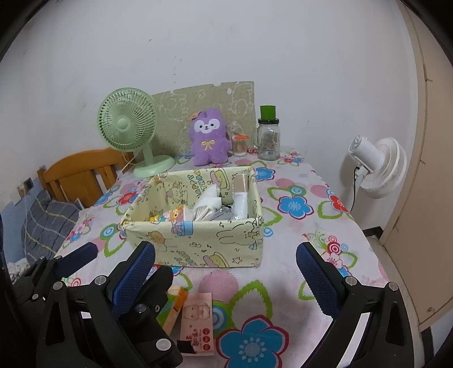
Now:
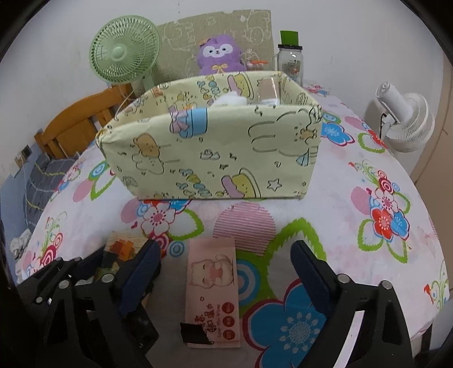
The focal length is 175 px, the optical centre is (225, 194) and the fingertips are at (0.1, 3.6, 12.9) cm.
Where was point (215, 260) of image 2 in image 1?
[199, 305]
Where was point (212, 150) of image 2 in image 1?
[196, 243]
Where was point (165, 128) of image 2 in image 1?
[168, 230]
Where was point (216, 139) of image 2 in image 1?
[198, 237]
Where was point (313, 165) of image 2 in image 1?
[261, 248]
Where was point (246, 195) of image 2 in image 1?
[219, 266]
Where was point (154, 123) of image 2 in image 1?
[162, 226]
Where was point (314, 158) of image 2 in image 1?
[261, 245]
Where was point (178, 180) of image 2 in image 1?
[175, 256]
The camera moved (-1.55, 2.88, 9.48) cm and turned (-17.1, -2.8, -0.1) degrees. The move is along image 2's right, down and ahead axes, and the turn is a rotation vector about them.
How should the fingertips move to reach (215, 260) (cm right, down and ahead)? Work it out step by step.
Match in image 1: (199, 305)
Lens distortion: too large to triangulate
Depth by eye ~ 13.1 cm
Right of the camera ~ -0.8 cm
Down from the camera ~ 5.2 cm
From the fingertips = (right, down, depth) - fingertips = (-0.8, 5.2, 13.1) - (0.1, 3.6, 12.9) = (-0.9, 1.6, 0.2) cm
Would the fingertips close on that exact spot? maybe
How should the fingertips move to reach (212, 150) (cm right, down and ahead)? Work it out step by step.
Match in image 1: (196, 243)
Lens distortion: too large to triangulate
Depth by eye ~ 12.8 cm
Right of the camera = (x - centre x) * depth / focal length = (212 - 225) * 12.8 / 175 = -1.0 cm
Down from the camera = (y - centre y) * depth / focal length = (150 - 194) * 12.8 / 175 = -3.2 cm
From the fingertips = (right, down, depth) - fingertips = (-1.0, -3.2, 12.8) - (0.1, 3.6, 12.9) = (-1.1, -6.8, -0.1) cm
Would the fingertips close on that exact spot? no
